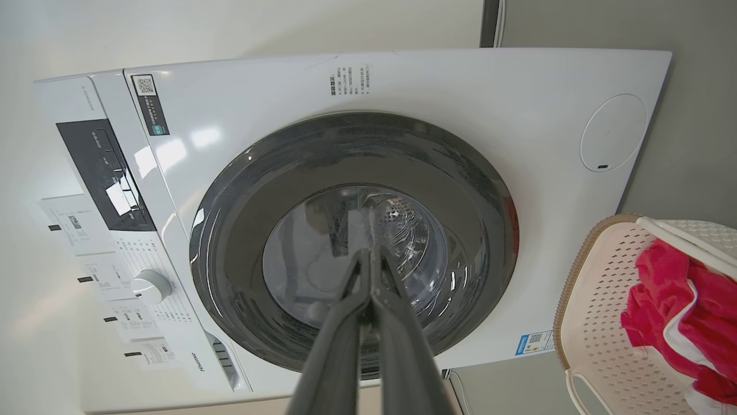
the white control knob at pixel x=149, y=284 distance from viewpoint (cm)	46
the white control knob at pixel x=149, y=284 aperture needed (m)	0.06
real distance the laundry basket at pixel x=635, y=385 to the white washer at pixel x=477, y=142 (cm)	46
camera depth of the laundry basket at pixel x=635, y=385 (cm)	42
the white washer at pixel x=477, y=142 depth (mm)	413
